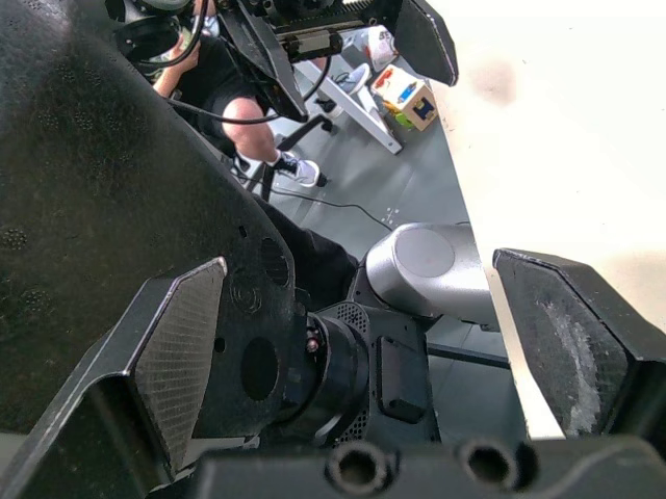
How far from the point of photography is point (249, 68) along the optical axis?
17.7cm

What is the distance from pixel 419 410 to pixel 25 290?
0.256 metres

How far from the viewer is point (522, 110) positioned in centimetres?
20.9

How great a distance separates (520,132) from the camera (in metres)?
0.205

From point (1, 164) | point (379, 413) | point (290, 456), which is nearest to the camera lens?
point (290, 456)

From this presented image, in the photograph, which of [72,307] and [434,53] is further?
[434,53]

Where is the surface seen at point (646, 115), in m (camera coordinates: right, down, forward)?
(0.125, -0.053, 0.161)

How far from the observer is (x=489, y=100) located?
23.1cm

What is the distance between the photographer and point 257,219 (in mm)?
223

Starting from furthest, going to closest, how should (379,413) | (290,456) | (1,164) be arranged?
1. (379,413)
2. (1,164)
3. (290,456)

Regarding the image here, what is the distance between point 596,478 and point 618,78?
7.62 inches

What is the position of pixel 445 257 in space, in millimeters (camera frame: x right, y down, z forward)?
(104, 7, 382)

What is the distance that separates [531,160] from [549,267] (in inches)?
5.29

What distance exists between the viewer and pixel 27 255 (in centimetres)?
13.0

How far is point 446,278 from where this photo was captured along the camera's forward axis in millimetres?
374

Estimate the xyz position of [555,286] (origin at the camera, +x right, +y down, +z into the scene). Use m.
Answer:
(0.042, 0.007, 0.076)

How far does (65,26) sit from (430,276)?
30.8 centimetres

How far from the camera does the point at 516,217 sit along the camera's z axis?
186 millimetres

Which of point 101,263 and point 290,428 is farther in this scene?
point 290,428

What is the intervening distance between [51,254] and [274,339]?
0.371 feet

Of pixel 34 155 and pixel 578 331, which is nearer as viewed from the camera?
pixel 578 331

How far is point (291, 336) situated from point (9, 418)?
0.142 metres

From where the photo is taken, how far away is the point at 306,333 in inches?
10.66
